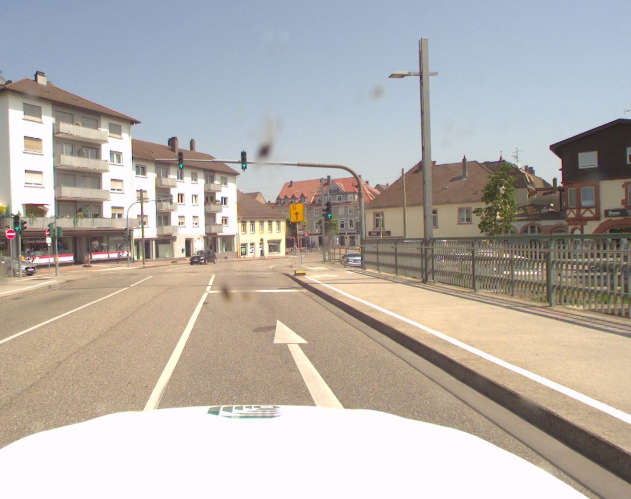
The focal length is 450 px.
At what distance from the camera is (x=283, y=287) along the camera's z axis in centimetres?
1495

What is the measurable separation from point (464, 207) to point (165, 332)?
165 ft

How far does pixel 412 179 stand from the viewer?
59697 mm

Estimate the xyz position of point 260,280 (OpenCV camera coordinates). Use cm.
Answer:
(-225, 120, 1743)

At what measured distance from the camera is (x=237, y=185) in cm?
6507

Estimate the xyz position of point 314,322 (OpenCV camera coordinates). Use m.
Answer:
(-0.10, 1.34, 8.49)

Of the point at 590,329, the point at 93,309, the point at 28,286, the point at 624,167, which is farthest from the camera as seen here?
the point at 624,167

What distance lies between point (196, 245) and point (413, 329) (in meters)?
52.5

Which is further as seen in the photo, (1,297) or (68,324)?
(1,297)

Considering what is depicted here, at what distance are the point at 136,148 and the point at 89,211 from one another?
42.1 ft

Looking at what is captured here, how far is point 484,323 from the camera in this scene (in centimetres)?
748

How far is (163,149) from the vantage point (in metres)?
56.1

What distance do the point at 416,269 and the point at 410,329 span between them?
303 inches

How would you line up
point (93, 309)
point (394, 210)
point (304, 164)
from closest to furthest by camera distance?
point (93, 309) → point (304, 164) → point (394, 210)

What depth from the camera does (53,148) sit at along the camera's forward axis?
36251 mm

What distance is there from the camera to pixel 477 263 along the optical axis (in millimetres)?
11310

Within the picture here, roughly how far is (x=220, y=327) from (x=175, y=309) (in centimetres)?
252

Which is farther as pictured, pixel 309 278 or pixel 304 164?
pixel 304 164

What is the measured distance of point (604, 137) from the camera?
41047 millimetres

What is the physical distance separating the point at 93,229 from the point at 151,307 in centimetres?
3336

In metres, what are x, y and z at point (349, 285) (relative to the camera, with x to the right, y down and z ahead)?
(0.90, 1.05, 13.69)

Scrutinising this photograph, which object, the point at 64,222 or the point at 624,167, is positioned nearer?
the point at 64,222

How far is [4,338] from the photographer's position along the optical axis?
266 inches
